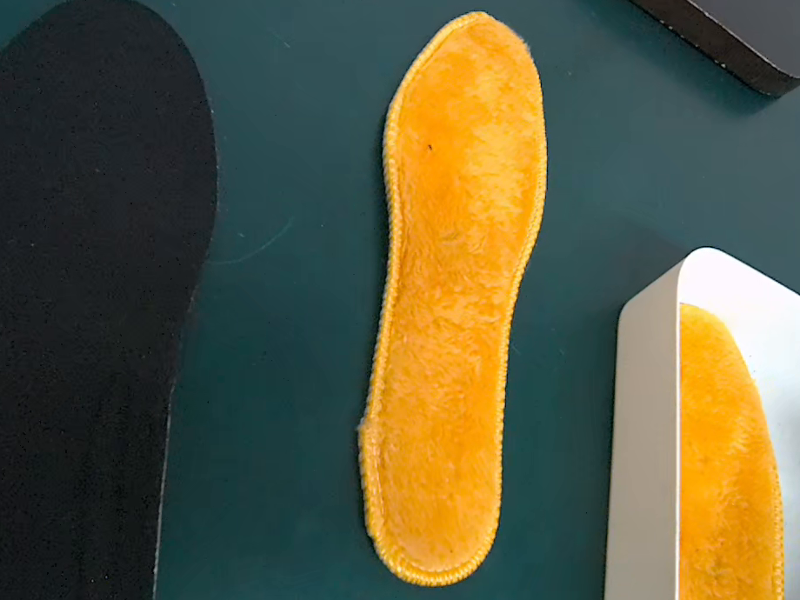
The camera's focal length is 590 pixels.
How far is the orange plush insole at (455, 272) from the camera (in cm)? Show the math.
Actual span ≈ 23.6 cm
Edges: (430, 584), (476, 13)
Span in the image = √((476 - 430)² + (584 - 13)²) = 573 px
Depth = focal length × actual span / span in the image = 590 × 23.6 / 573 = 24.3 cm
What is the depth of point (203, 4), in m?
0.218
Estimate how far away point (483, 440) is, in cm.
22.0
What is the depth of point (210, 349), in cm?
19.0
